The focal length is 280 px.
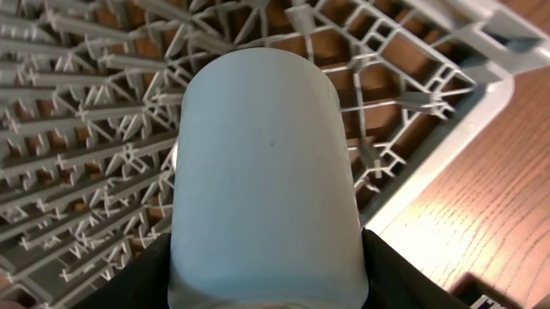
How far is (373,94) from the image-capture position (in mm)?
258

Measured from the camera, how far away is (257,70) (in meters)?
0.096

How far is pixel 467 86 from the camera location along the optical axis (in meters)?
0.232

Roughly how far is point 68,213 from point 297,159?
15.36 inches

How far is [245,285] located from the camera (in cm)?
6.5

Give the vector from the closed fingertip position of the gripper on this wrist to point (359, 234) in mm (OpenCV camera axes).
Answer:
(28, -9, -6)

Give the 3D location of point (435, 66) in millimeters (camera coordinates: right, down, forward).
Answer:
(140, -74, 238)

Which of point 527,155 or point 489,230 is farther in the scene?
point 489,230

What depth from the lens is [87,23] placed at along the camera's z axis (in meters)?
0.266

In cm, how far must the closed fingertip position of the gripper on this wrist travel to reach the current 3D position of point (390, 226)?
23.4

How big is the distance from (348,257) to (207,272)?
3.8 centimetres

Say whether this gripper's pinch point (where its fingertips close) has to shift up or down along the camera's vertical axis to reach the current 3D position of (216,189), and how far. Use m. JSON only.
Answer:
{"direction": "up", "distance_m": 0.025}

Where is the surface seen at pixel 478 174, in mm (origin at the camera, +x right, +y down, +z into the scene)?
(195, 21, 262)

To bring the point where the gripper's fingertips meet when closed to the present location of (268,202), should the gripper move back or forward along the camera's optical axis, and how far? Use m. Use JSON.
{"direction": "back", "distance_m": 0.020}

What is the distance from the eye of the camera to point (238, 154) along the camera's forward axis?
0.082 metres

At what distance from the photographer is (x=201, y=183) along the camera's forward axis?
8.2 cm

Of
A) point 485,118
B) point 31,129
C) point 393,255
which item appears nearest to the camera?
point 393,255

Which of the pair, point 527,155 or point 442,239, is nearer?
point 527,155

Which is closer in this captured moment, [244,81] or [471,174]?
[244,81]

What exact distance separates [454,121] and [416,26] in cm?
8.7

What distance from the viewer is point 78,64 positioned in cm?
30.8

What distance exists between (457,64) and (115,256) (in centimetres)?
43.4

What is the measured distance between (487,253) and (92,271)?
0.448 meters

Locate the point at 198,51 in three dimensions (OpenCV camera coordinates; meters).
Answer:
(-0.072, -0.100, 0.275)

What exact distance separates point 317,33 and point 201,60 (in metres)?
0.115

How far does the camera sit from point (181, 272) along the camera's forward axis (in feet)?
0.241

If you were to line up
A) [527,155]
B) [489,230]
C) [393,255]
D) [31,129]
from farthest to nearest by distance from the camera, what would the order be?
1. [31,129]
2. [489,230]
3. [527,155]
4. [393,255]
